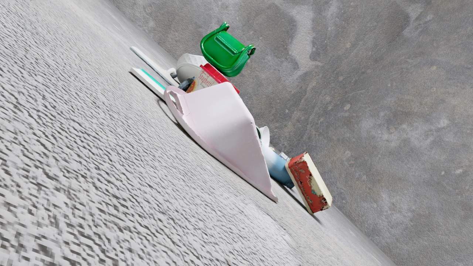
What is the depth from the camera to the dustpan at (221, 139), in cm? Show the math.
Edge pixels: (195, 91), (276, 202)
Physical span across the line of sight: about 28.4 cm
Apparent span = sqrt((276 - 195)^2 + (202 - 91)^2) = 137 px
Focal length: about 340 px
Distance = focal length * physical span / apparent span = 340 * 28.4 / 137 = 70.5 cm
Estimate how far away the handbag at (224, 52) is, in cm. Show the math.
Edge pixels: (204, 36), (243, 69)
Physical span across the line of sight: about 14.0 cm
Apparent span = sqrt((243 - 204)^2 + (69 - 36)^2) = 51 px
Distance = focal length * physical span / apparent span = 340 * 14.0 / 51 = 93.3 cm
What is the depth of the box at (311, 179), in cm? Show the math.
Edge pixels: (294, 156), (323, 210)
Physical span across the line of sight: about 17.8 cm
Apparent span = sqrt((323 - 294)^2 + (210 - 156)^2) = 61 px
Distance = focal length * physical span / apparent span = 340 * 17.8 / 61 = 99.2 cm
